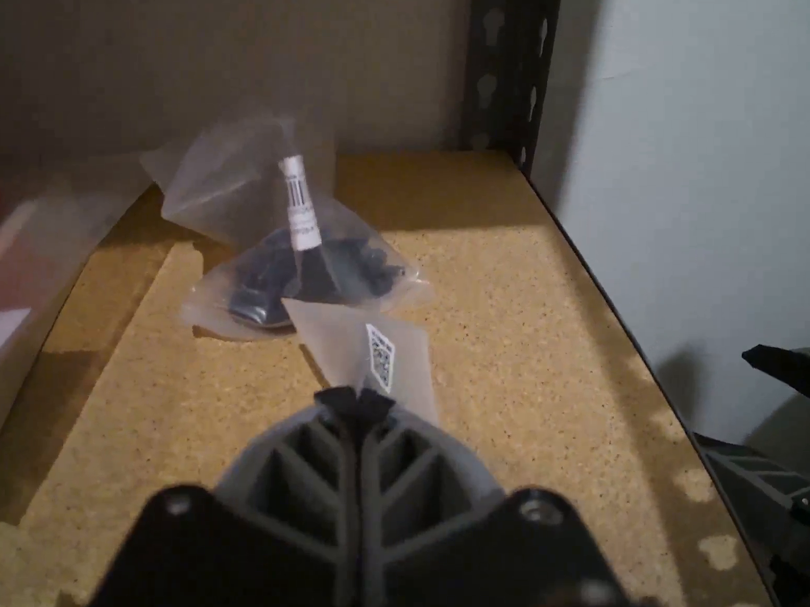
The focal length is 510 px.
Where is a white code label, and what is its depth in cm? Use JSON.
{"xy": [305, 236], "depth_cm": 16.9}
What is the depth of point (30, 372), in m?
0.185
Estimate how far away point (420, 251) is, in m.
0.240
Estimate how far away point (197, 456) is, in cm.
15.7
